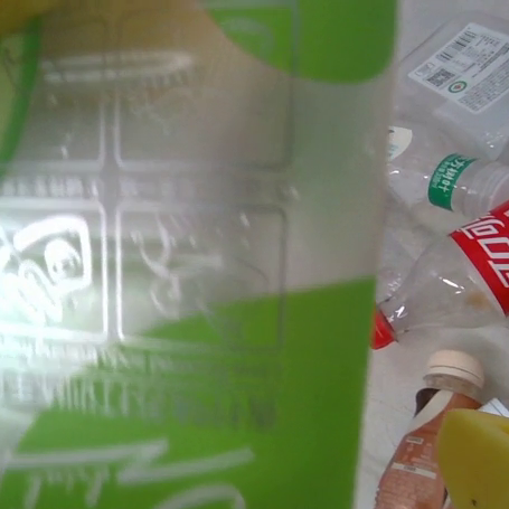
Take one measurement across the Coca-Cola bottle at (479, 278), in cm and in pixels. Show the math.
True size ≈ 5.9 cm
Edge pixels: (454, 230), (500, 319)
Size in pixels = sqrt((500 - 454)^2 + (319 - 230)^2) = 100 px
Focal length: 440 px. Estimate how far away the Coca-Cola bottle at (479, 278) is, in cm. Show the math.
Depth = focal length * true size / size in pixels = 440 * 5.9 / 100 = 26.0 cm
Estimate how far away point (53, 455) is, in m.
0.053
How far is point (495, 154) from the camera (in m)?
0.303
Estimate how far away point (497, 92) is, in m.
0.311
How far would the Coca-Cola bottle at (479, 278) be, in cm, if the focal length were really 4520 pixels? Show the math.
Depth = focal length * true size / size in pixels = 4520 * 5.9 / 100 = 266.7 cm
